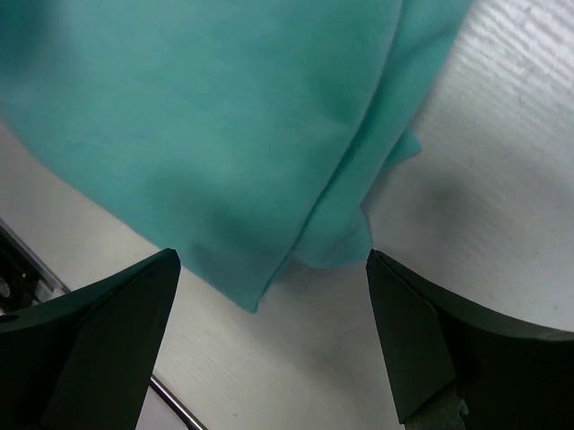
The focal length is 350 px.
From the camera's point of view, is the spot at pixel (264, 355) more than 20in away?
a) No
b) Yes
a
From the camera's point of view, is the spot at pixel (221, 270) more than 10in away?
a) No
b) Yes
a
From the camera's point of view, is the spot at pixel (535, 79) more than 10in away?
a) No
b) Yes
a
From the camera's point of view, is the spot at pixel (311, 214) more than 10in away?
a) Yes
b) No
b
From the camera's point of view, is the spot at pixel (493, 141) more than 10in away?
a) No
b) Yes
a
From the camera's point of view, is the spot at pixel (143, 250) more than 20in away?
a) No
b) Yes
a
